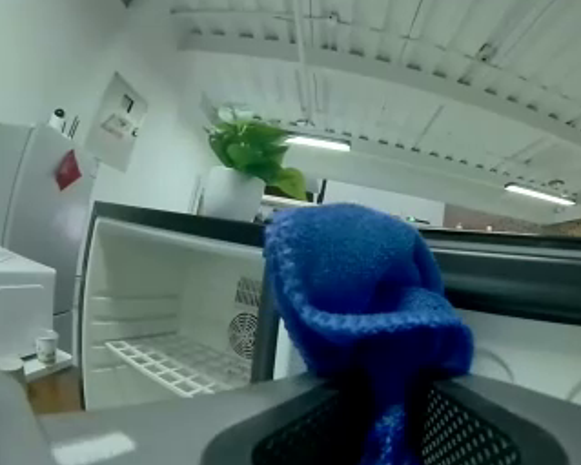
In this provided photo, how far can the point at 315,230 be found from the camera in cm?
9.4

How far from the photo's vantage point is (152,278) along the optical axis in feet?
1.729

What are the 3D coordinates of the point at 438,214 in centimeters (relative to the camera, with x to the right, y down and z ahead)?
(222.6, -28.9, 379.1)

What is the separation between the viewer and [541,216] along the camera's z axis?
2.969m

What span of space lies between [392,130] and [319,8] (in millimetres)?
1825

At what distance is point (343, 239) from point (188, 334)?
1.878ft

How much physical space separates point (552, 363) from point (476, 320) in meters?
0.039

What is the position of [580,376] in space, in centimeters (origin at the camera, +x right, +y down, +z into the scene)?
(10.7, 6.1, 6.0)

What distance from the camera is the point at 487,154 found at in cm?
282.2

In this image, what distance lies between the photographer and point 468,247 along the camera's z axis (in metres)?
0.097

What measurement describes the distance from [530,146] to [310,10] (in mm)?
2754

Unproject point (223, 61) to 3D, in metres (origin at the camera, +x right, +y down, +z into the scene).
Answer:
(-0.780, -1.702, 2.681)

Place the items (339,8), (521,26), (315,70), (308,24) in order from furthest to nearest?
1. (315,70)
2. (308,24)
3. (339,8)
4. (521,26)

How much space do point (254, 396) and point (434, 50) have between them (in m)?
2.430

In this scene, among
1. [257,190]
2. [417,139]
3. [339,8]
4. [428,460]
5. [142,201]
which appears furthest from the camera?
[417,139]

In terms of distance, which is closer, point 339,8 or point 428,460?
point 428,460

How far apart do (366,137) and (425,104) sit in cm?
120.6

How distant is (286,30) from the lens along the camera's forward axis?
6.779 ft

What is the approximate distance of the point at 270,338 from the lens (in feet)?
0.573

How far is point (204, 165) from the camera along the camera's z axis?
11.749 feet

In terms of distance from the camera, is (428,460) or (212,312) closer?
(428,460)

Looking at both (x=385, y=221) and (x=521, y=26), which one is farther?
(x=521, y=26)

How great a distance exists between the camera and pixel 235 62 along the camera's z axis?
267.1 centimetres
